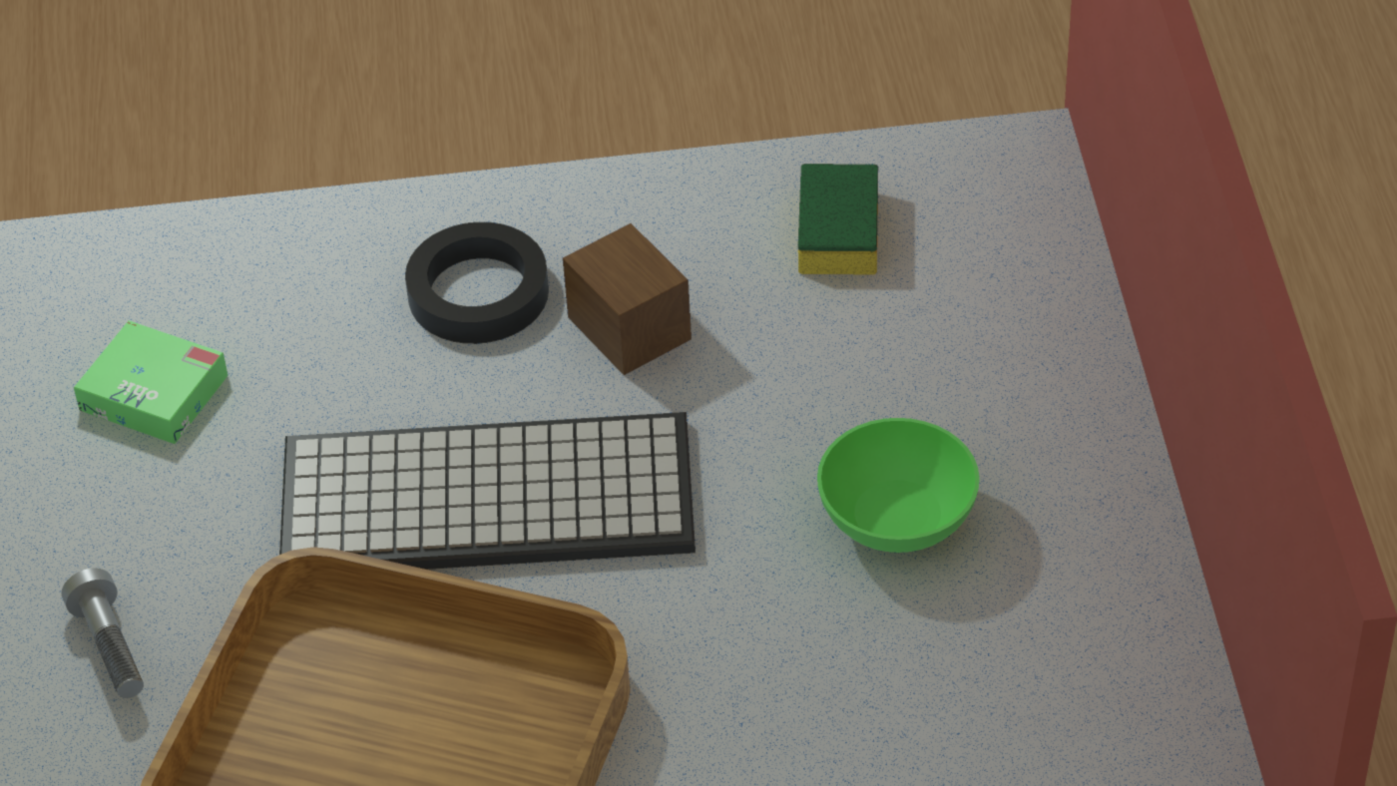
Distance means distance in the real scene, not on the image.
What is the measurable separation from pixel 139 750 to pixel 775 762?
442 millimetres

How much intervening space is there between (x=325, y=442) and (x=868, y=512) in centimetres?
40.8

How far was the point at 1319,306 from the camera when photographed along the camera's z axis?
334.5cm

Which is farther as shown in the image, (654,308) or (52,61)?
(52,61)

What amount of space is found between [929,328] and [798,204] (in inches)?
6.74

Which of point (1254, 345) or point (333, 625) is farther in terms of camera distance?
point (333, 625)

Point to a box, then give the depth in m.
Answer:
(151, 381), 2.466 m

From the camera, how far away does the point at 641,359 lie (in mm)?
2490

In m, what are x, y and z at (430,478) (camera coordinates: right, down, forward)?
(-0.197, 0.063, 2.403)

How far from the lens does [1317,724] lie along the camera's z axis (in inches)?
80.19

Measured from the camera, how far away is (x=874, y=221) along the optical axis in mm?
2548

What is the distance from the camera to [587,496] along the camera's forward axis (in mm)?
2386

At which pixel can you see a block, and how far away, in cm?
(627, 298), 245.3 cm

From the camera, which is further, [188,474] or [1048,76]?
[1048,76]

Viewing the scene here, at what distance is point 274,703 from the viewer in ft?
7.492

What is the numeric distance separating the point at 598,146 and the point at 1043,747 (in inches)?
56.98

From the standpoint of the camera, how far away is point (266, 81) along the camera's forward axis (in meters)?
3.639

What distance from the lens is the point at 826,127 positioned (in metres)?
3.555

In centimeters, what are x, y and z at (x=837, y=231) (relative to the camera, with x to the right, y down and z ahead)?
(10.8, -12.5, 254.2)
